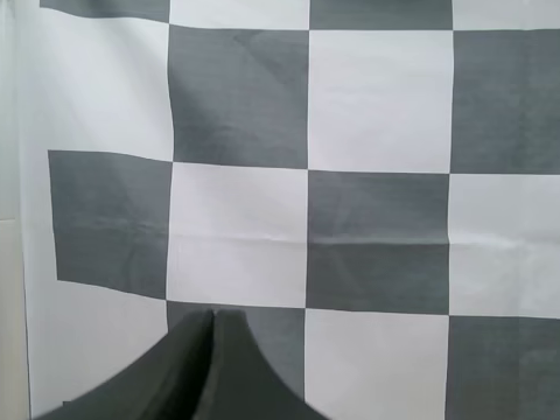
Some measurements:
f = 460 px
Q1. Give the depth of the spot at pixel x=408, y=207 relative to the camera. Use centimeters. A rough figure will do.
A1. Approximately 49cm

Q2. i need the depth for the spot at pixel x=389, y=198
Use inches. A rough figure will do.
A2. Approximately 19in

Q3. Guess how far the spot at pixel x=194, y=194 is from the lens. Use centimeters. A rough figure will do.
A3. Approximately 50cm

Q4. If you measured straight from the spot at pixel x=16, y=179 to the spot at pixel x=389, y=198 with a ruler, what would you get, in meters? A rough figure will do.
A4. Approximately 0.42m

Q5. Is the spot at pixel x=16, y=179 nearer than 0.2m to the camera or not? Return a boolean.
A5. False

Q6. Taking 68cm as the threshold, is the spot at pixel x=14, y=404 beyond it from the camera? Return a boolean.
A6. False

